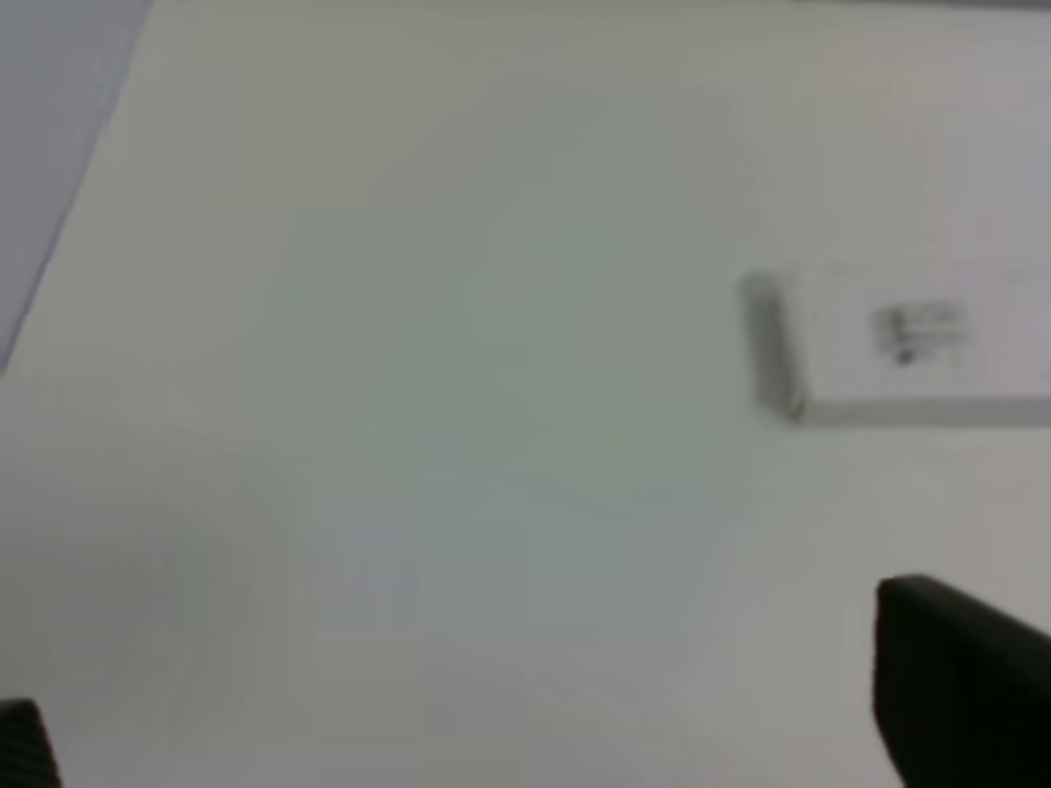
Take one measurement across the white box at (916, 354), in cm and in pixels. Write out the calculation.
Real size: about 7.5 cm
Endpoints: (916, 266), (916, 422)
Size in the image = 422 - 266 = 156 px
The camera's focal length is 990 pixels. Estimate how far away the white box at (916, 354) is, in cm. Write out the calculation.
Depth = focal length * real size / size in the image = 990 * 7.5 / 156 = 47.6 cm
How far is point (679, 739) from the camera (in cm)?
39.5
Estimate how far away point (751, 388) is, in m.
0.472
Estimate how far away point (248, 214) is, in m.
0.536
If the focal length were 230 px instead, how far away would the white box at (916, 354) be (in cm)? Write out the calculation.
Depth = focal length * real size / size in the image = 230 * 7.5 / 156 = 11.1 cm
